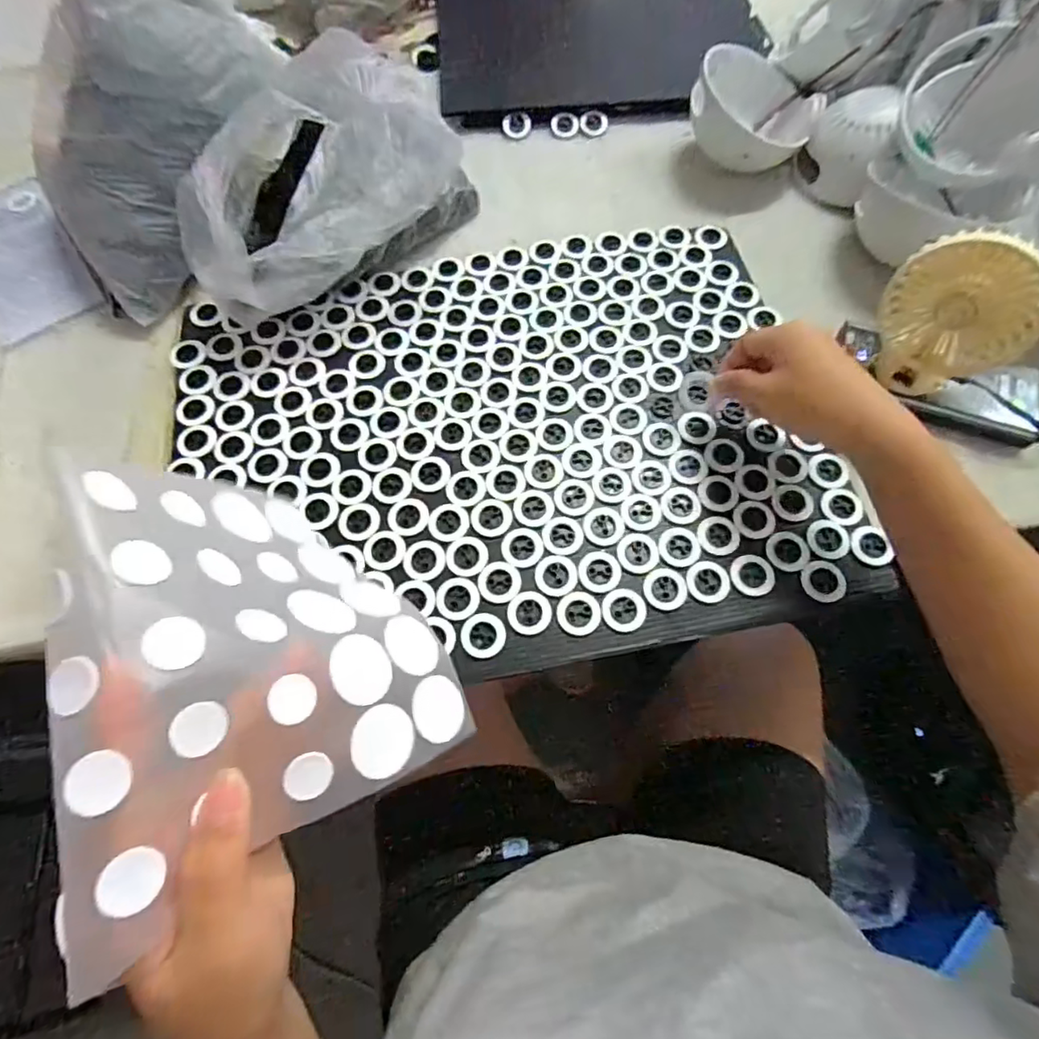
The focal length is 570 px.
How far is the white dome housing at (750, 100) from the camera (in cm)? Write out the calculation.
Endpoints: (699, 69), (810, 136)
Real size ≈ 12.4 cm
Size in the image = √((810 - 699)² + (136 - 69)²) = 130 px
Distance from the camera = focal length × real size / size in the image = 570 × 12.4 / 130 = 54.4 cm
